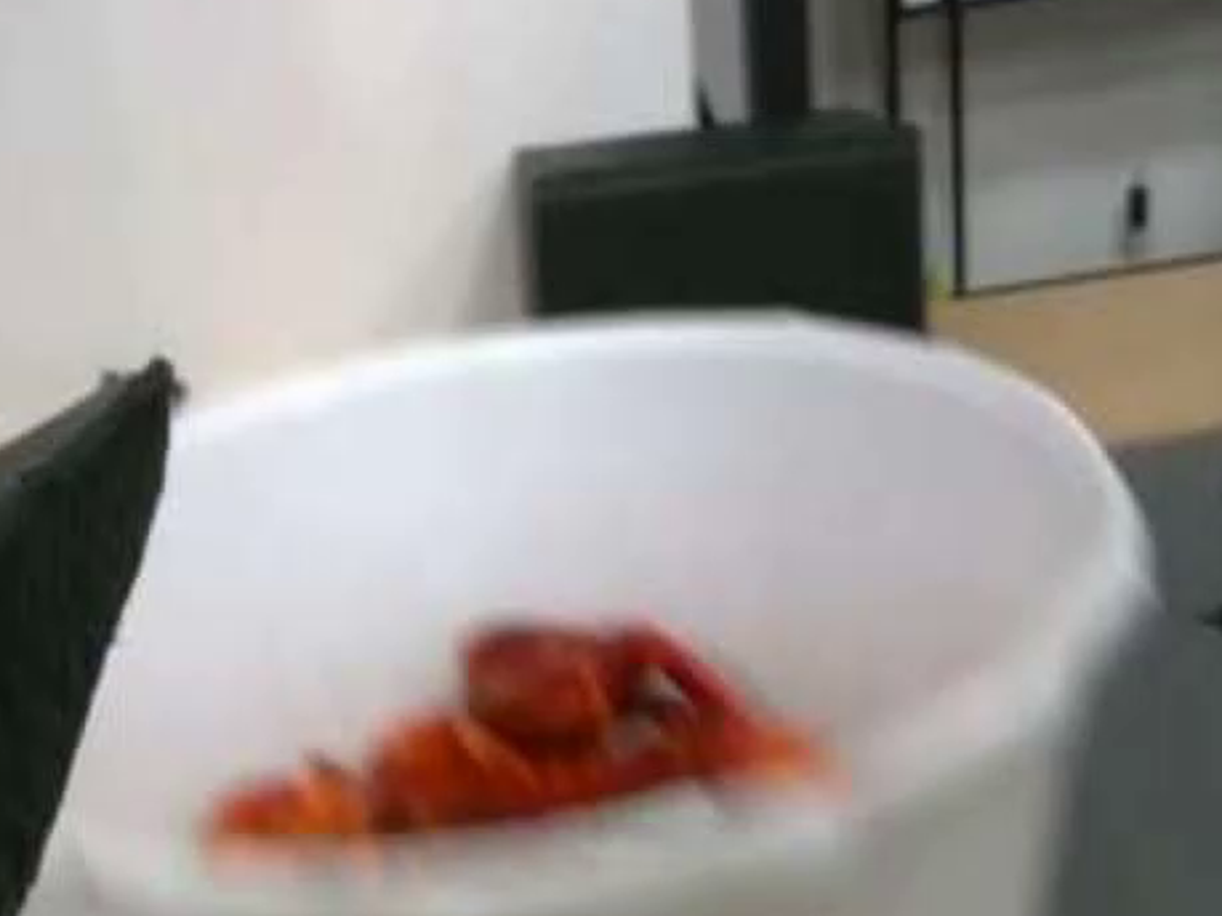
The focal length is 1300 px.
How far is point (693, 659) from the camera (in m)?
0.366
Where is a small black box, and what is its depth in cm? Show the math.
Pixel: (805, 211)
Opposite edges: (525, 223), (919, 223)
Span in pixels = 919 − 525 = 394 px
Actual span ≈ 20.1 cm
Depth = focal length × actual span / span in pixels = 1300 × 20.1 / 394 = 66.3 cm
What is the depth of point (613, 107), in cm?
76.4
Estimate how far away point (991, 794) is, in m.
0.200
